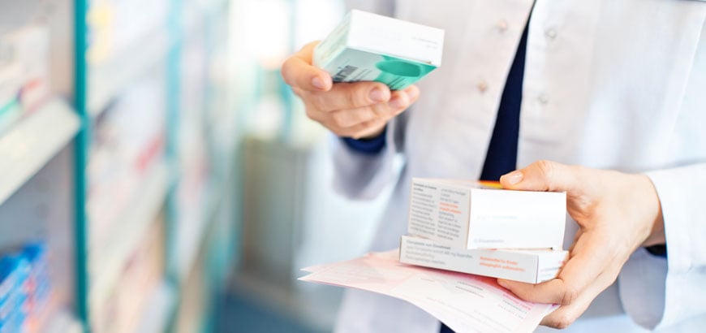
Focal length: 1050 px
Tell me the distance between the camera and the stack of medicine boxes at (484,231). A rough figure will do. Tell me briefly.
800 mm.
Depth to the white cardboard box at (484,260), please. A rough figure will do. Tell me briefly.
That's 817 mm.
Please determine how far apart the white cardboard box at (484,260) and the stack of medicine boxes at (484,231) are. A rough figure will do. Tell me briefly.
Looks like 29 mm.
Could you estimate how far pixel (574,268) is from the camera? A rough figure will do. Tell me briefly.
Estimated at 811 mm.
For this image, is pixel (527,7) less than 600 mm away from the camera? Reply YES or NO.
NO
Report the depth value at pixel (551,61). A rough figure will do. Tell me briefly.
It's 912 mm away.
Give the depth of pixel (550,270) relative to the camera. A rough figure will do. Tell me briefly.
Roughly 813 mm.
